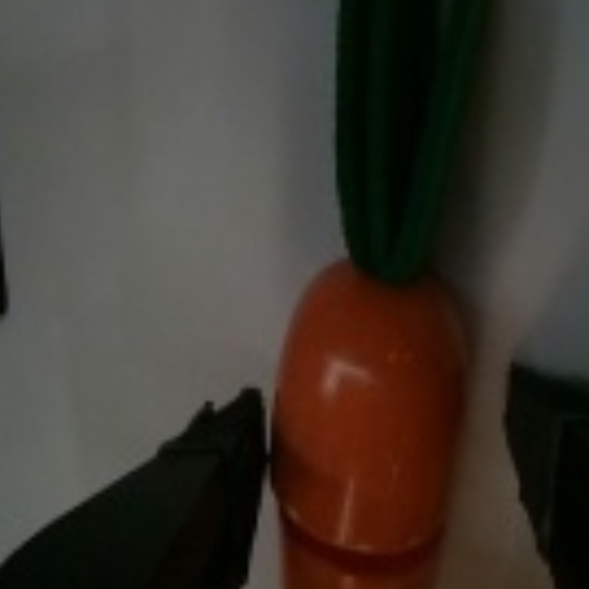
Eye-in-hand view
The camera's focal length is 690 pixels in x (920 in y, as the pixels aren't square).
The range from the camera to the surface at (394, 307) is 12.5 cm.
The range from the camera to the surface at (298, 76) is 15.1 cm.
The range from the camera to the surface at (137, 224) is 18.9 cm.
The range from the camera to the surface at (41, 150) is 19.6 cm.
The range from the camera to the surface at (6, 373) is 23.5 cm.
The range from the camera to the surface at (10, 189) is 20.7 cm.
